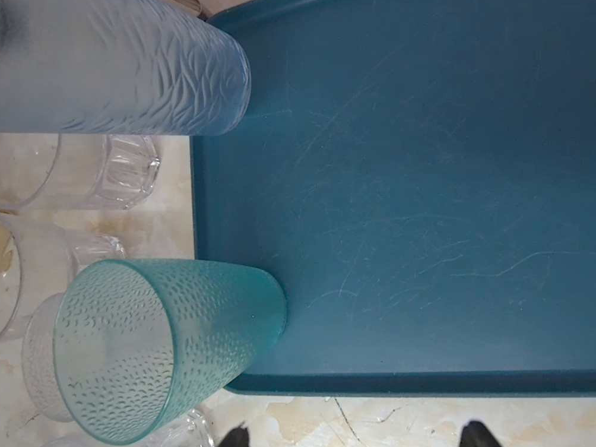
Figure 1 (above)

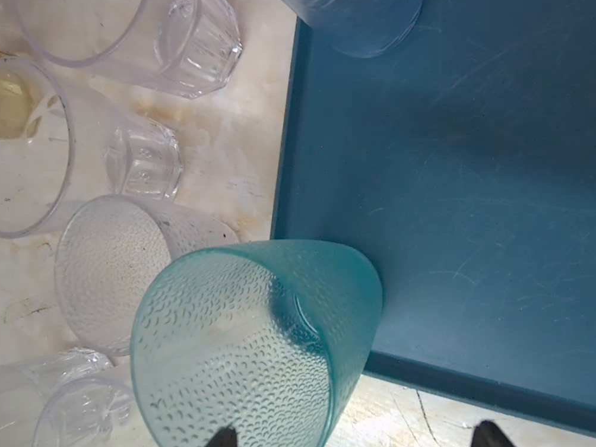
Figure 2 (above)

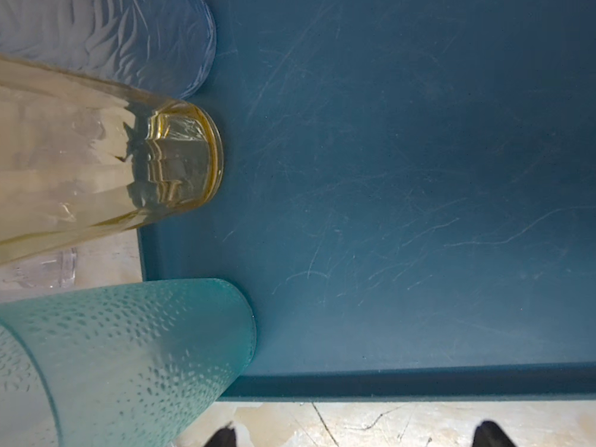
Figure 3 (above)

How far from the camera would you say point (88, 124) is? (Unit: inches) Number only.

6.9

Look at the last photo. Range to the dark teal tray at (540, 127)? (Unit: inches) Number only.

6.6

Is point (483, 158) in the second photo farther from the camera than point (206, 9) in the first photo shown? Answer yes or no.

No

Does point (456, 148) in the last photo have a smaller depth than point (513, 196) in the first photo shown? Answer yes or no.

Yes

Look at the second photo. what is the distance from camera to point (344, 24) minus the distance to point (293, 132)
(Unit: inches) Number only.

-2.2

